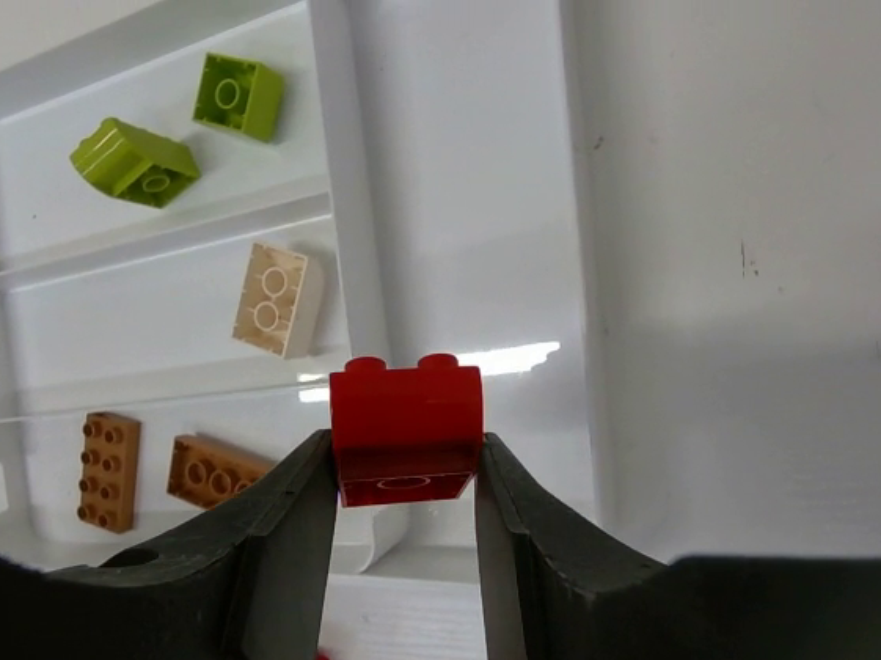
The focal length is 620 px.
A laser rangefinder at the camera fires one pulse that strikes both the red lego located at (407, 426) and the orange brick located at (110, 451). Does the reflection off the red lego located at (407, 426) come back earlier? Return JSON.
=> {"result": "yes"}
Viewing this image upside down (turned, not mirrored), which side of the red lego located at (407, 426) is the orange brick located at (110, 451) on, left or right? Return JSON.
=> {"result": "right"}
A shout from the camera bounces off each object. Which of the orange brick located at (110, 451) or the red lego located at (407, 426) sends its echo back quicker? Return JSON.
=> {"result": "the red lego"}
To push the red lego located at (407, 426) toward the orange brick located at (110, 451), should I put my hand on the left or right side of the red lego located at (407, 426), as seen from the camera? Return JSON.
=> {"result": "right"}
